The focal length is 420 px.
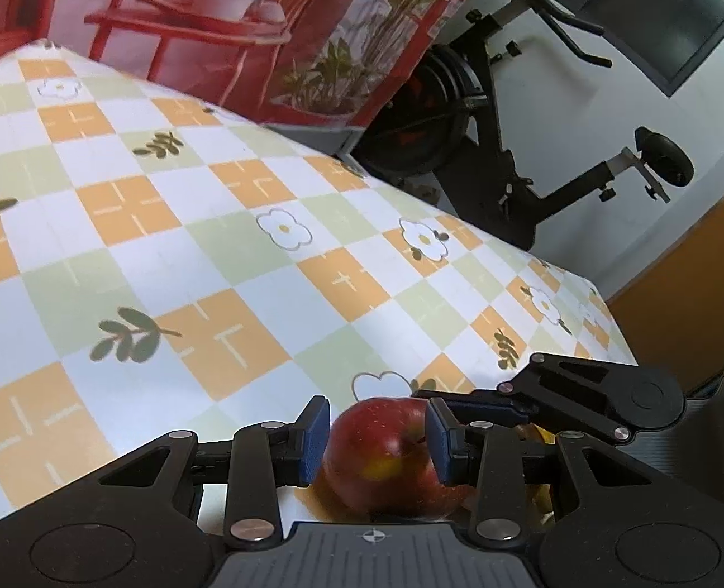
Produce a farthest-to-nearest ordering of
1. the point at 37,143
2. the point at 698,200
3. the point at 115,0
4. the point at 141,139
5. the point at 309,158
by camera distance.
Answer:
the point at 698,200
the point at 115,0
the point at 309,158
the point at 141,139
the point at 37,143

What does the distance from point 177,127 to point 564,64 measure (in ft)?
4.669

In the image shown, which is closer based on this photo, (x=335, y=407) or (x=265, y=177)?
(x=335, y=407)

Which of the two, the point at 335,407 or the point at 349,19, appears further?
the point at 349,19

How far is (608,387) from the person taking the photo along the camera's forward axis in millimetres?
175

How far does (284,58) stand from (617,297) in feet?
3.068

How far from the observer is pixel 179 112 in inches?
12.83

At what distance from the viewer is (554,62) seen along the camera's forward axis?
1.221 meters

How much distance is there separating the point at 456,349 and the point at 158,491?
0.903 ft

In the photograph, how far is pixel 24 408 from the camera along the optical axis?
0.130m

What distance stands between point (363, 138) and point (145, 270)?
1.317 m

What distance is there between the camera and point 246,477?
76 millimetres

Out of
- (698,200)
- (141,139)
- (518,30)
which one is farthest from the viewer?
(518,30)

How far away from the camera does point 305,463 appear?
0.102 m

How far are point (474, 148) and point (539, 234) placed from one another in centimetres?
44.9

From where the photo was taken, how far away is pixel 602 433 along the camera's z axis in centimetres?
15.6

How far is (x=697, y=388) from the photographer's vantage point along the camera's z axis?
73.9cm

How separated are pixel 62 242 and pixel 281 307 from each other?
0.139 metres

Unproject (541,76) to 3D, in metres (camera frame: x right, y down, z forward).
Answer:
(0.641, -0.794, 1.265)

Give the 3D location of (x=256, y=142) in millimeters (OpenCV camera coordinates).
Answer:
(-97, -140, 360)

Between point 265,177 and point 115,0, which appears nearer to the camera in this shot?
point 265,177

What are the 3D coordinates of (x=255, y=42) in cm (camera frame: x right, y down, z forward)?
(-22.1, -51.7, 72.7)

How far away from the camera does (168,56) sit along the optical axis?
0.610 m
